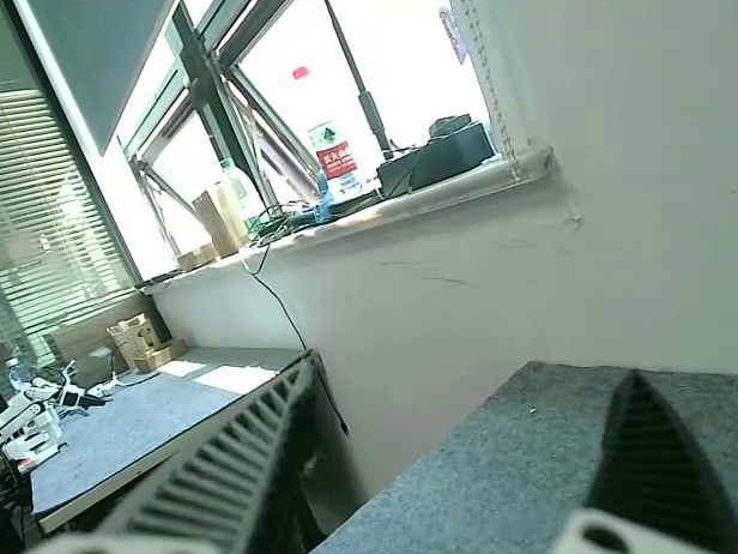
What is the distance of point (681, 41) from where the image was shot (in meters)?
0.466

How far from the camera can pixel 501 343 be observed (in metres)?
0.764

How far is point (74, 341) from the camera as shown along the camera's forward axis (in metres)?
2.043

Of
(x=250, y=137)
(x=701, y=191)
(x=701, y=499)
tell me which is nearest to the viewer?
(x=701, y=499)

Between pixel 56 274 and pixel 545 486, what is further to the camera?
pixel 56 274

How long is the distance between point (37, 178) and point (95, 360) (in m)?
0.704

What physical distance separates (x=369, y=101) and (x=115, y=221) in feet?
5.046

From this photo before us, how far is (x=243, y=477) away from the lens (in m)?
0.088

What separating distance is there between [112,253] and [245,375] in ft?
3.739

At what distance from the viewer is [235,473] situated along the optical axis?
0.291 ft

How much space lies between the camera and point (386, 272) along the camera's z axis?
913mm

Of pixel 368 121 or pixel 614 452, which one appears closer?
pixel 614 452

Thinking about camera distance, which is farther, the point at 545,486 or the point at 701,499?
the point at 545,486

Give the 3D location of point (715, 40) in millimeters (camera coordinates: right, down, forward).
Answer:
(287, -195, 446)

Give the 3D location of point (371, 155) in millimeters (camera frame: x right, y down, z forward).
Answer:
(5, -208, 925)

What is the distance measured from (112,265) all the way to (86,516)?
1.327 meters

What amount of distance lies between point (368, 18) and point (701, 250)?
0.614 meters

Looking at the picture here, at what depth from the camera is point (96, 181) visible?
2.064 meters

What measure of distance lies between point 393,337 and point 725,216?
577 mm

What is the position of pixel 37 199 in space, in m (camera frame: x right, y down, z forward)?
(-1.223, -0.285, 2.011)

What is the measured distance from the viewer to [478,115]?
0.757 metres

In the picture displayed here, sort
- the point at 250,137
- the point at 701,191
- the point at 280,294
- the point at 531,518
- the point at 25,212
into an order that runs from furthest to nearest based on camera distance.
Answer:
the point at 25,212 → the point at 250,137 → the point at 280,294 → the point at 701,191 → the point at 531,518

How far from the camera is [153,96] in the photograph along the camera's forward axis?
1.703 m
